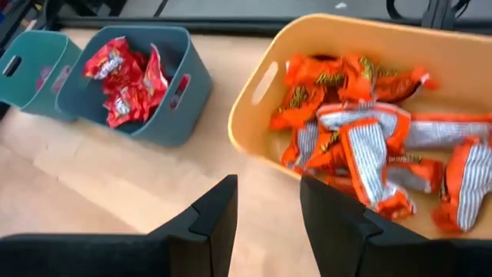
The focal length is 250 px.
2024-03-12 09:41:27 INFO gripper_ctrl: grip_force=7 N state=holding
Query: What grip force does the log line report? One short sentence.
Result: The log line reports a grip force of 7 N.
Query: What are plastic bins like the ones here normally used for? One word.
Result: Storage
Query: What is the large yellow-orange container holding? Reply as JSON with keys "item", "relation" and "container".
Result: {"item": "orange and silver wrapped packets", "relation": "in", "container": "large yellow-orange bin"}
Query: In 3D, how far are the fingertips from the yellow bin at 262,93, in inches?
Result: Approximately 6.1 inches.
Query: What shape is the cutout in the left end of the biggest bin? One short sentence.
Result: The cutout is a rounded, elongated oval slot.
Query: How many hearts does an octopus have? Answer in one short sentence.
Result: An octopus has three hearts.
